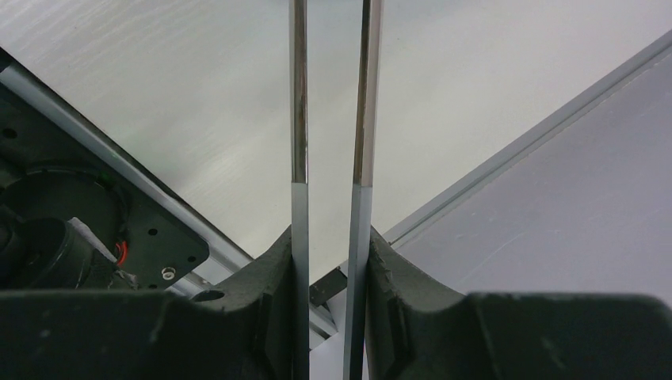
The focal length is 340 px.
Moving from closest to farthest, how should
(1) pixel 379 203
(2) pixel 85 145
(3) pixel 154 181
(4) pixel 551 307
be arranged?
1. (4) pixel 551 307
2. (2) pixel 85 145
3. (3) pixel 154 181
4. (1) pixel 379 203

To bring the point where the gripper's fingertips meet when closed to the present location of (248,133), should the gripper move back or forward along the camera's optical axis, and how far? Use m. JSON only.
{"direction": "forward", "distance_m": 0.100}

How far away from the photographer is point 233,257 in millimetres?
304

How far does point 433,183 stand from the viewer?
0.346 metres

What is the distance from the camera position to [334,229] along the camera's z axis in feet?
1.081

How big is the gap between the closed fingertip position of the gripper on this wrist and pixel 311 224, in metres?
0.167

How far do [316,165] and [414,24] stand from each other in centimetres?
13.0

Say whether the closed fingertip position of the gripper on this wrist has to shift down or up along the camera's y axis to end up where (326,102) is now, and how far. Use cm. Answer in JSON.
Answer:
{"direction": "up", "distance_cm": 8.4}

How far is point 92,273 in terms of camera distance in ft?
0.448

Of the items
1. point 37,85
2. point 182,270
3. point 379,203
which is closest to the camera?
point 37,85

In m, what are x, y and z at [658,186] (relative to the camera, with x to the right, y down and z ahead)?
(0.337, -0.005, 0.353)

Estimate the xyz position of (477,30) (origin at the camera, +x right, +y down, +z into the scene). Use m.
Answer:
(0.114, -0.128, 0.271)

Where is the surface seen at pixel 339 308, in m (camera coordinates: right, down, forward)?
(0.007, 0.146, 0.427)

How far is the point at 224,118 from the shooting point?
0.238 metres

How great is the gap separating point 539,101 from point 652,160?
0.519ft

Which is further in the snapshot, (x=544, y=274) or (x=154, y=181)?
(x=544, y=274)

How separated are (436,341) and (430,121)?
0.280m

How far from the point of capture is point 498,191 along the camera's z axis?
432mm

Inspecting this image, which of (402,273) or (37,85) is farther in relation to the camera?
(37,85)

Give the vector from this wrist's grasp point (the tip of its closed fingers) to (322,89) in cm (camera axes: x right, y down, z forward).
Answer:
(-0.7, -9.1, 10.3)

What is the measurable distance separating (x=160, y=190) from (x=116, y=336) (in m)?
0.243

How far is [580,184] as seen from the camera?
0.393m

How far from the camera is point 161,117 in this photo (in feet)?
0.731

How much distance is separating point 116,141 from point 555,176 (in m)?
0.451

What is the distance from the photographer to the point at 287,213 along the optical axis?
0.299 meters

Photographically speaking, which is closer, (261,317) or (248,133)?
(261,317)

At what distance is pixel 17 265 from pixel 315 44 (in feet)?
0.645
